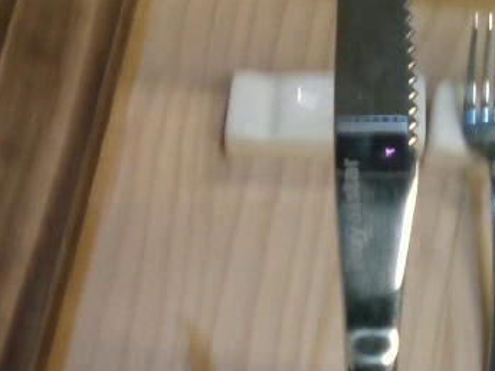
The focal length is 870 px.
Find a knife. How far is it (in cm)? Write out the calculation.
Pixel: (374, 63)
Edges: (335, 192), (416, 192)
Size in pixels = 416 - 335 = 81 px
True size ~ 1.5 cm
Depth = focal length * true size / size in pixels = 870 * 1.5 / 81 = 16.1 cm
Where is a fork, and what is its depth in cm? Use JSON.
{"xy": [489, 122], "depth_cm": 43.9}
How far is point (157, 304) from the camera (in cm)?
45.8
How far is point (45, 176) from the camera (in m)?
0.364
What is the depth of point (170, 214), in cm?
47.2
